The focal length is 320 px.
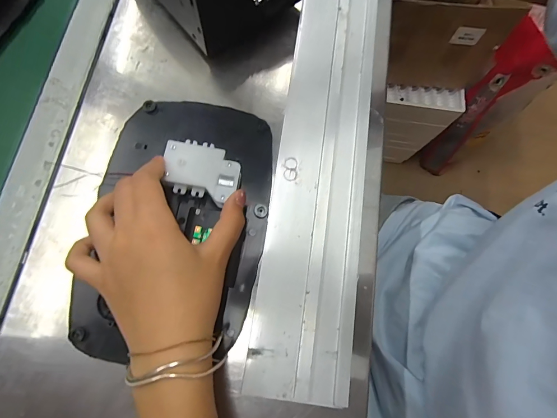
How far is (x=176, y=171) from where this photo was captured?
0.841 feet

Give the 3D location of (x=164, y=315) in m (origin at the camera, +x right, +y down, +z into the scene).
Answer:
(-0.068, 0.063, 0.188)

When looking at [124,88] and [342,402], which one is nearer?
[342,402]

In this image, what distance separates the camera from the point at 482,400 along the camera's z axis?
19.8cm

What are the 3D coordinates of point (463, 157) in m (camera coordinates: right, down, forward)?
(0.620, -0.174, 1.060)

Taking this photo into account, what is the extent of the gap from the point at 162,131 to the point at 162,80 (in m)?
0.058

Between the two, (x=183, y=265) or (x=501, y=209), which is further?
(x=501, y=209)

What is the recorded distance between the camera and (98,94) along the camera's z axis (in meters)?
0.309

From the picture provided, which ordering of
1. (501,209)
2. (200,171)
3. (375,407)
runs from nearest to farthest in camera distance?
(200,171)
(375,407)
(501,209)

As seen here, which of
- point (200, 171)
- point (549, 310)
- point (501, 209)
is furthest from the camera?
point (501, 209)

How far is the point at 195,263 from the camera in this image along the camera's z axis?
211 millimetres

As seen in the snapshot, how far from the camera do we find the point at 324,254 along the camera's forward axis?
0.252 meters

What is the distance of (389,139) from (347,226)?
2.645ft

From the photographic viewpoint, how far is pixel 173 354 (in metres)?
0.182

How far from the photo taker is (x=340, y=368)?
0.757 feet

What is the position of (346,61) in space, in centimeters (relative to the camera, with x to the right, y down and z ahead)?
(6.5, -14.1, 30.2)

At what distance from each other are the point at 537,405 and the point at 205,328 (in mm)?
186

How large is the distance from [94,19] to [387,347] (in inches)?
18.13

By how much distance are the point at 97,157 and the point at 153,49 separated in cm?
12.7

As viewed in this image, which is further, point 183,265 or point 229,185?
point 229,185

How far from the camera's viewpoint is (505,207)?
45.86 inches

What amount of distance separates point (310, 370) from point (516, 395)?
0.401 ft

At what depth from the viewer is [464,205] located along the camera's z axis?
41.5cm
